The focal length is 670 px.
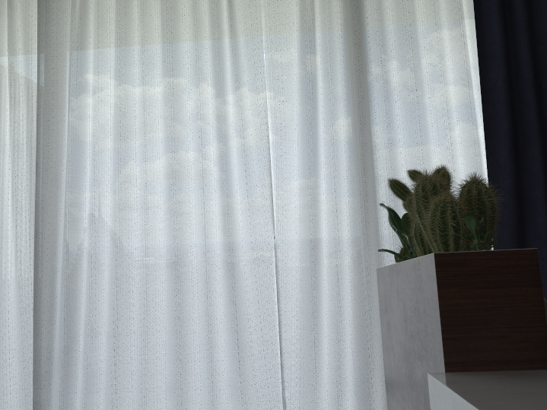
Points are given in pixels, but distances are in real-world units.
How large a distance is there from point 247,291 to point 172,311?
343mm

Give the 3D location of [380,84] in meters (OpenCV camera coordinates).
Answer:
(0.48, -0.55, 3.05)

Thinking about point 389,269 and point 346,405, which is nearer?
point 389,269

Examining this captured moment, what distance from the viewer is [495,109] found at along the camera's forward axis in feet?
9.69

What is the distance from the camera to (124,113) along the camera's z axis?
10.1 ft

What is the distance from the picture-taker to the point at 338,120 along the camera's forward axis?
3.06 m

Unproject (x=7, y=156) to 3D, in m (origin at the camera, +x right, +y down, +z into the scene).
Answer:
(-1.28, -0.23, 3.16)

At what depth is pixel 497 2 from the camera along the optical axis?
9.77 ft

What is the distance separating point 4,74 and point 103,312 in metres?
1.26

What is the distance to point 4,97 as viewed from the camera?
318cm

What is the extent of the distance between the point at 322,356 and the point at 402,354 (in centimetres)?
122

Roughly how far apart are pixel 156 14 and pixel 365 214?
1.39 metres

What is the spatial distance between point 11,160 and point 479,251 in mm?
2512

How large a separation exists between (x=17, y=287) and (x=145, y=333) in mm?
653

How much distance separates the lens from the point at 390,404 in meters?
2.08

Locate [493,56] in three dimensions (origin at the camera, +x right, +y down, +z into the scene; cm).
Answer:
(96, -65, 298)

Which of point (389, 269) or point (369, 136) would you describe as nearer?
point (389, 269)

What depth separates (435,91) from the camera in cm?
306

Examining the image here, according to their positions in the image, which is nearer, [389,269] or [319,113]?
[389,269]

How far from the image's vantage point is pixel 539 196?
289 centimetres

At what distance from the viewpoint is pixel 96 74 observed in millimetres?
3119
